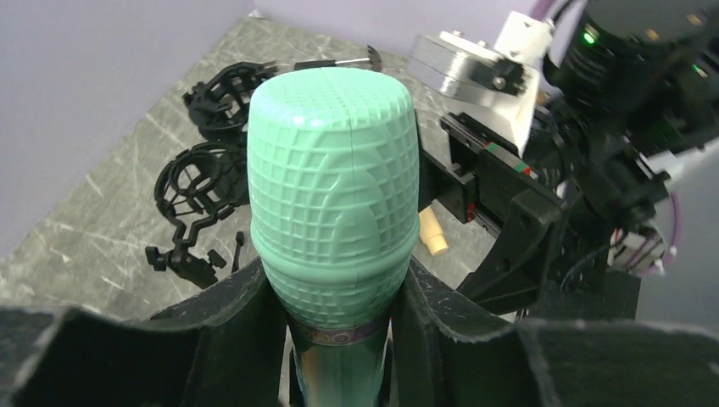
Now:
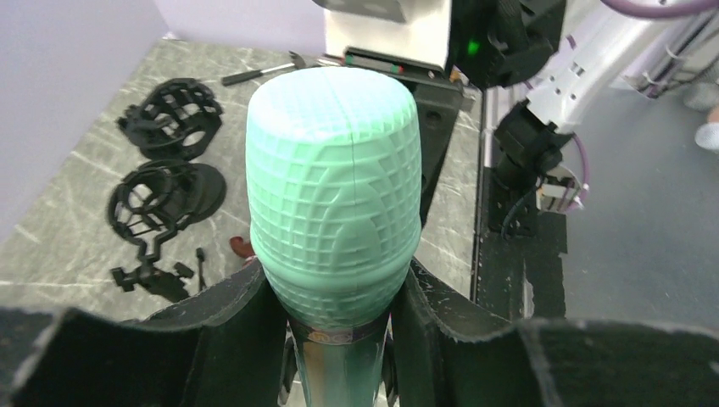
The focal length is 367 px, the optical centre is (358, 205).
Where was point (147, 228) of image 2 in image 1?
[190, 209]
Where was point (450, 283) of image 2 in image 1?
hidden
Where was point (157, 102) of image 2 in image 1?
[224, 82]
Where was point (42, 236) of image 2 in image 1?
[105, 191]
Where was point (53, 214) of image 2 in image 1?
[119, 171]
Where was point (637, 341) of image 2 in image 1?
on the gripper
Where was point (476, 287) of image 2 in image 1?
hidden
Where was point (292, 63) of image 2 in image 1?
[368, 57]
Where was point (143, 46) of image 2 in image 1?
[228, 20]
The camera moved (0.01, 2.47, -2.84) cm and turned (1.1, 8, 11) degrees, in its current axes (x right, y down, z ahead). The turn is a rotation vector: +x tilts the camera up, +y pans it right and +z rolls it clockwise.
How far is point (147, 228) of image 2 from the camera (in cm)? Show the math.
Same point in image 1: (190, 209)
Lens distortion: small
Without the rotation = (190, 209) rotated by (-1.1, -8, -11) degrees = (128, 256)
Parallax in y = 256 - 228 = 28 px
Pixels from centre = 256 - 205 = 51 px
Depth = (focal length * move down - pixels from centre * move ahead) / parallax = (367 * 2.47 - 51 * (-2.84)) / 28 = (906.49 - (-144.84)) / 28 = 1051.33 / 28 = 37.5 cm
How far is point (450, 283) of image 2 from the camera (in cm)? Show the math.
Same point in image 1: hidden, so can't triangulate
Estimated depth ≈ 50.6 cm
